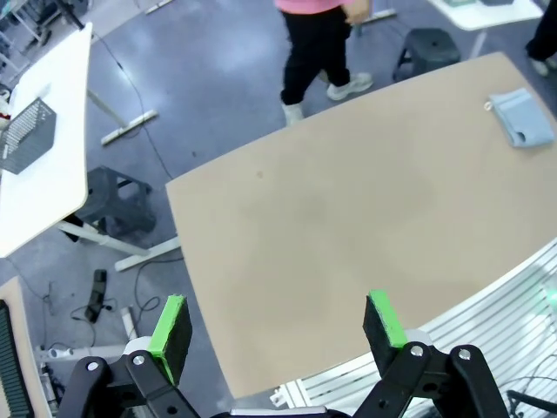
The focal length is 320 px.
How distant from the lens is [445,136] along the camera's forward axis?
74.5 cm

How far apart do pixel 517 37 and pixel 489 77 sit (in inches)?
77.06

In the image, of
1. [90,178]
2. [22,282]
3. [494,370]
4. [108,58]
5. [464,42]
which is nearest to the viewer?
[494,370]

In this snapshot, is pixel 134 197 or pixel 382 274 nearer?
pixel 382 274

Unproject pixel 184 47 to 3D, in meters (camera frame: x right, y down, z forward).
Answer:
(-0.774, -1.388, 2.290)

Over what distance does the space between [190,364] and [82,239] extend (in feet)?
3.78

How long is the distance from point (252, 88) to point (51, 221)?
1.53 meters

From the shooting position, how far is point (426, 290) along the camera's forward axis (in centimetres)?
65.2

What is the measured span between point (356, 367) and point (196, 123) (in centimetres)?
178.0

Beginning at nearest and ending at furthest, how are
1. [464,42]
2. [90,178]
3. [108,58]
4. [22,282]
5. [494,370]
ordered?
[494,370] < [90,178] < [464,42] < [22,282] < [108,58]

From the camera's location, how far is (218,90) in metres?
2.06

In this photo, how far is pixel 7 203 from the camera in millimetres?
1024

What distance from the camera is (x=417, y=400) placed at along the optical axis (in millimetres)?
693

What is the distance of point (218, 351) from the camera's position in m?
0.69

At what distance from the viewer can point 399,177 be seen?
73.9cm

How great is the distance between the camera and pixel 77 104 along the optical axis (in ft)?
3.54

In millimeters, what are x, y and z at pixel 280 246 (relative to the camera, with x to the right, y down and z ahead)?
(8, 75, 745)

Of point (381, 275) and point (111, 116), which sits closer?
point (381, 275)

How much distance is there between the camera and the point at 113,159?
207.5 cm

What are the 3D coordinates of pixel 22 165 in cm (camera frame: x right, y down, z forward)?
(-110.2, -21.2, 103.3)

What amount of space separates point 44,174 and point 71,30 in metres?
3.24

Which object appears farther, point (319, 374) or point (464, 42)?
point (464, 42)

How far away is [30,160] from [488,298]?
1.73m
